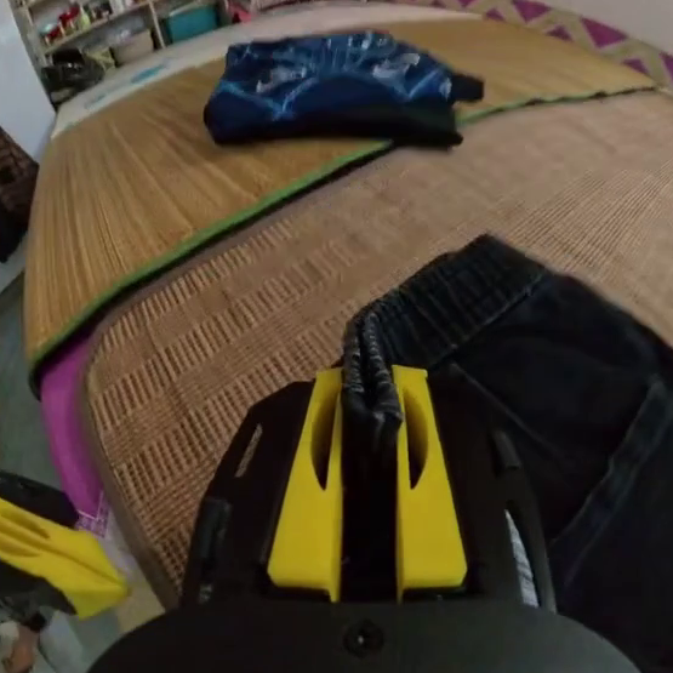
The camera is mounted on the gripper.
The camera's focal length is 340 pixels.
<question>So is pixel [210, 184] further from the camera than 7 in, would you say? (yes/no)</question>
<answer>Yes</answer>
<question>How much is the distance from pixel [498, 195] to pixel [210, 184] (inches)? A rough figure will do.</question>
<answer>14</answer>
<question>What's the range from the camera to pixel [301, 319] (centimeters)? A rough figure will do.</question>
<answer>29</answer>
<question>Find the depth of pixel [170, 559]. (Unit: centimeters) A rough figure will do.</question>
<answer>20</answer>
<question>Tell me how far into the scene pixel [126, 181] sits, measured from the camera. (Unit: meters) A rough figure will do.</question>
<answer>0.46</answer>
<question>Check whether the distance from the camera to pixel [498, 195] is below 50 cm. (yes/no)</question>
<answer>Yes</answer>
